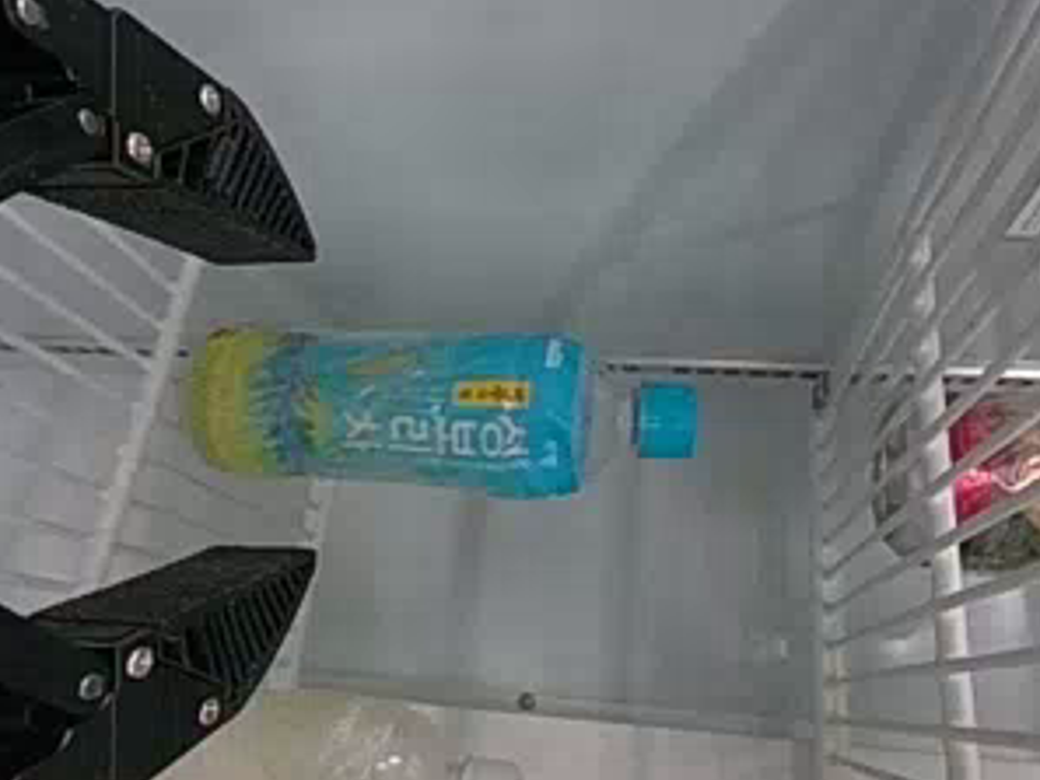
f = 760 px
longest side of the blue-capped bottle at column 481, row 410 (inches)	7.7
the blue cap_width (inches)	0.9
the blue-capped bottle at column 481, row 410 width, estimated (inches)	2.2
depth to the blue cap (inches)	11.3
